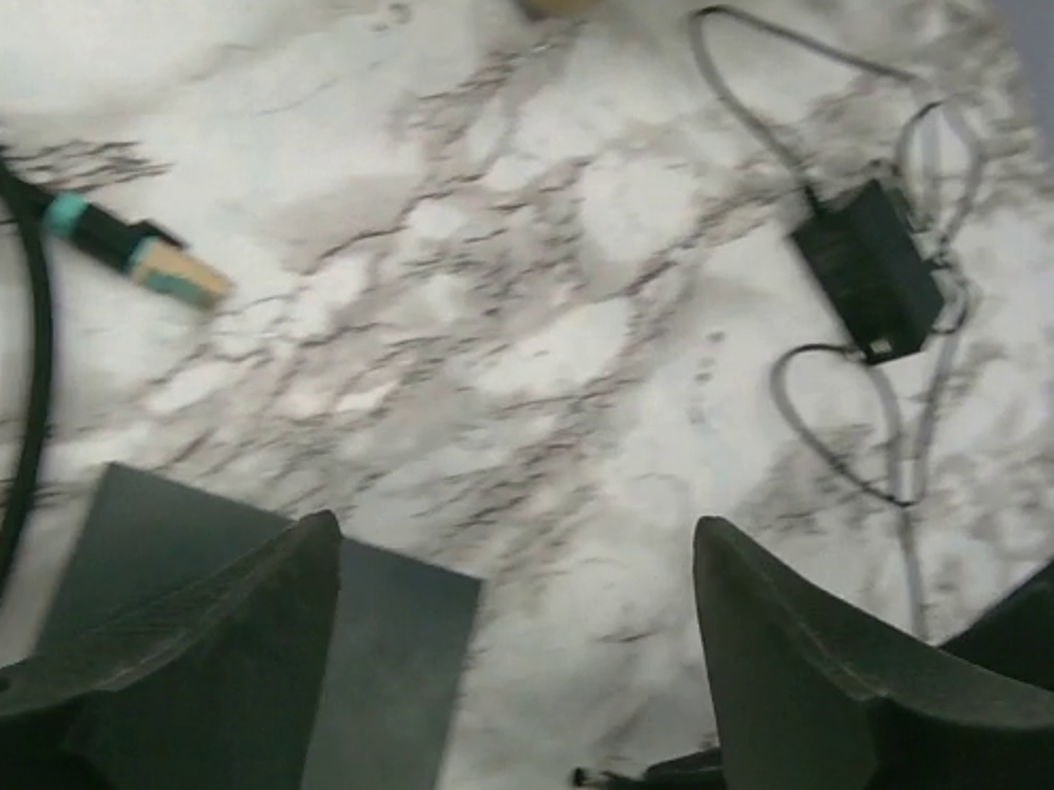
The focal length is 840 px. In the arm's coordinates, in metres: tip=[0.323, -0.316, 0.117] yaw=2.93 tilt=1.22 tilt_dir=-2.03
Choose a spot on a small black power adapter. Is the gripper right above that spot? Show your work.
Small black power adapter: at (855, 241)
Where the gripper would land: (357, 572)
Gap right in the image ~ 0.210 m
Gap up in the image ~ 0.151 m
Image right, in the arm's axes = (cos(yaw), sin(yaw)) = (cos(2.93), sin(2.93)) = (-0.978, 0.210)
Image up, in the arm's axes = (-sin(yaw), cos(yaw)) = (-0.210, -0.978)
Move = gap right * image right + gap up * image up = 0.210 * (-0.978, 0.210) + 0.151 * (-0.210, -0.978) = (-0.237, -0.104) m
Goal = tip + move = (0.323, -0.316) + (-0.237, -0.104) = (0.086, -0.420) m
Distance to move = sqrt((-0.237)**2 + (-0.104)**2) = 0.259 m
Lined up (within 0.02 m)? 0.259 >= 0.02, so no
